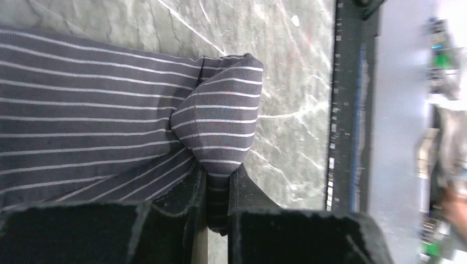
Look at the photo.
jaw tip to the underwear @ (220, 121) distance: 0.041 m
